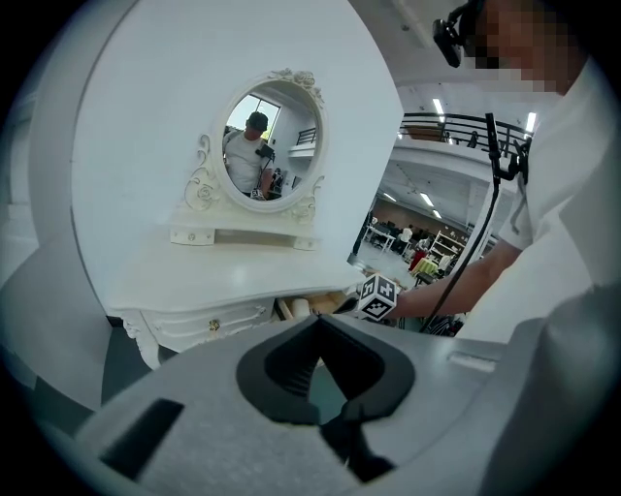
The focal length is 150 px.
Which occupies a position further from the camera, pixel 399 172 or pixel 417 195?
pixel 417 195

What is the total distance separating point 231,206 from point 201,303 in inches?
17.89

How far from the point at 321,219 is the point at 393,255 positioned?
18.093ft

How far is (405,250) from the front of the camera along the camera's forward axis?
5.217m

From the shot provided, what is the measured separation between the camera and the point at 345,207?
1.017 metres

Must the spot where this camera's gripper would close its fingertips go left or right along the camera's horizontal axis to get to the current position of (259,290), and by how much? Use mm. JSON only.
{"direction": "left", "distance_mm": 172}

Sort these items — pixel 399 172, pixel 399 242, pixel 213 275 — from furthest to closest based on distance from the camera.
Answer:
pixel 399 242 > pixel 399 172 > pixel 213 275

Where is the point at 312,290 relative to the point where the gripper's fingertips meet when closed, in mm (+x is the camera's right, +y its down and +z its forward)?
(-11, 109, 417)

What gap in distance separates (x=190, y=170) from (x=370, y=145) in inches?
41.58

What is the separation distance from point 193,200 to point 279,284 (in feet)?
1.640

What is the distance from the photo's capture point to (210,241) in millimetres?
515

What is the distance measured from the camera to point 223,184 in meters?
0.536

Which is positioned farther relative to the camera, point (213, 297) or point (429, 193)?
point (429, 193)

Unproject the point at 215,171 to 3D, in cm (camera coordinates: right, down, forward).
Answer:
(-40.0, -30.5, 49.6)

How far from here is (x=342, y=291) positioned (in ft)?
2.251

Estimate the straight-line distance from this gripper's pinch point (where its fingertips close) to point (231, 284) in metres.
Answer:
0.385

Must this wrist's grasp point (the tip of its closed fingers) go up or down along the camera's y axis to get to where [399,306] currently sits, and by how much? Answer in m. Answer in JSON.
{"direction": "down", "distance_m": 0.097}

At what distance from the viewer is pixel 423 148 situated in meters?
2.010

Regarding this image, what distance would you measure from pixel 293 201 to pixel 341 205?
37.3 centimetres

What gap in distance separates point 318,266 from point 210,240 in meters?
0.487

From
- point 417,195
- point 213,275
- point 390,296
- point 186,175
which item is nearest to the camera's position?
point 390,296

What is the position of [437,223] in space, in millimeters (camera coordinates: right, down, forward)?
(4439, -833, 4330)

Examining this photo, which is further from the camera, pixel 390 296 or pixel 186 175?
pixel 186 175

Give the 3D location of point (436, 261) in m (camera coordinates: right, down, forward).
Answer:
(4.439, 0.538, 4.398)

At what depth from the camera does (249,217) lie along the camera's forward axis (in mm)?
667

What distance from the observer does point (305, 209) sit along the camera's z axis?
32.14 inches

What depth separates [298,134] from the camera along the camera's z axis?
2.113 feet
